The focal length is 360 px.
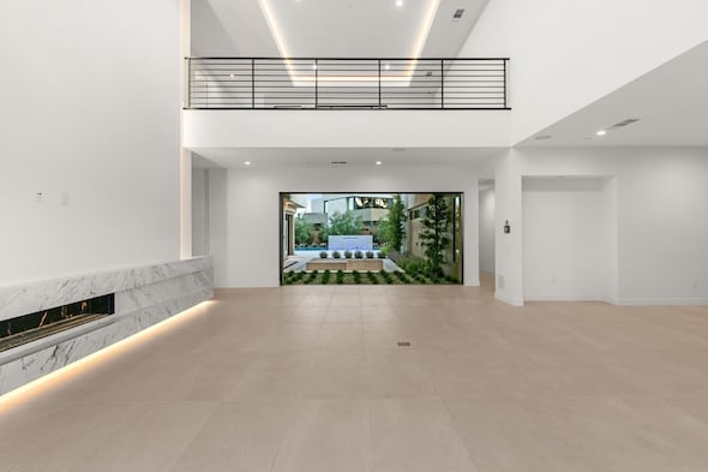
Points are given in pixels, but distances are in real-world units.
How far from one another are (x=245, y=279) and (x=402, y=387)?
7.01 metres

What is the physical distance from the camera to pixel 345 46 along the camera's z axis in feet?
29.4

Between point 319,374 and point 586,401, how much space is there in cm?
233

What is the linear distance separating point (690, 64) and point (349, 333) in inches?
184

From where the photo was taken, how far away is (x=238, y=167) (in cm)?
923

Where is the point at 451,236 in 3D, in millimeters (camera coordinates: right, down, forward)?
(2734, -1, 10163)

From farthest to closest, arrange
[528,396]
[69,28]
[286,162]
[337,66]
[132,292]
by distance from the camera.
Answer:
[337,66], [286,162], [132,292], [69,28], [528,396]

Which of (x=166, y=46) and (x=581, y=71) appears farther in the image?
(x=166, y=46)

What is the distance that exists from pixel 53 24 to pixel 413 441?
5.26m

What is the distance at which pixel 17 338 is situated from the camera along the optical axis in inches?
137

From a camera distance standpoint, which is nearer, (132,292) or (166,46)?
(132,292)

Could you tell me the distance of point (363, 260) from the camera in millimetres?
12472

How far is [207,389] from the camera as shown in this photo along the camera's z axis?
326 cm

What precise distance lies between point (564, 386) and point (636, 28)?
144 inches

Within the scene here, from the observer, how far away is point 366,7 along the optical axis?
7456mm

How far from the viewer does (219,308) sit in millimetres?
6895

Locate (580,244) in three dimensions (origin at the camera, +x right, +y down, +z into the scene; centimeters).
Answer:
(463, 17, 743)

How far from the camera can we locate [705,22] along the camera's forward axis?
3.00m

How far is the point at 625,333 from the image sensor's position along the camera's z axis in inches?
197

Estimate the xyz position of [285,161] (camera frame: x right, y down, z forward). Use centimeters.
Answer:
(-157, -170, 829)

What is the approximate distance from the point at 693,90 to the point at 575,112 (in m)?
1.15

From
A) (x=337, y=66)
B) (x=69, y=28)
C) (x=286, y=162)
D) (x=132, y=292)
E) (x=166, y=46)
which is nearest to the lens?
(x=69, y=28)

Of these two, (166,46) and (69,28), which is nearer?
(69,28)
